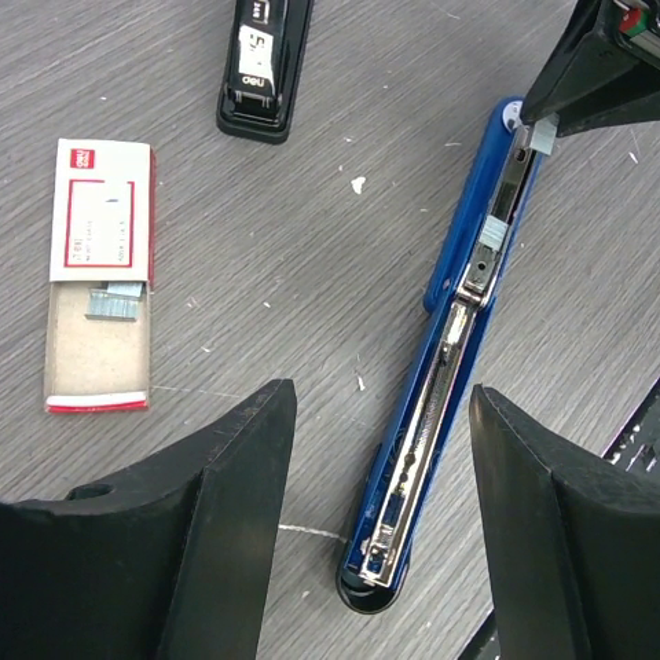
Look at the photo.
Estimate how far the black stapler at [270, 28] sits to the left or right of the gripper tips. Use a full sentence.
The lateral offset of the black stapler at [270, 28] from the gripper fingertips is 5.1 cm to the left.
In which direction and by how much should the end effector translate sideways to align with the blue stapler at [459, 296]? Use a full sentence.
The lateral move that lines the hand up with the blue stapler at [459, 296] is 3.6 cm to the right.
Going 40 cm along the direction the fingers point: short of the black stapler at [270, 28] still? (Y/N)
N
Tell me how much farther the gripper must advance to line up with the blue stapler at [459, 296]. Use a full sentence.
Ignoring sideways offset, the blue stapler at [459, 296] is ahead of the fingertips along the gripper's axis by 9.2 cm.
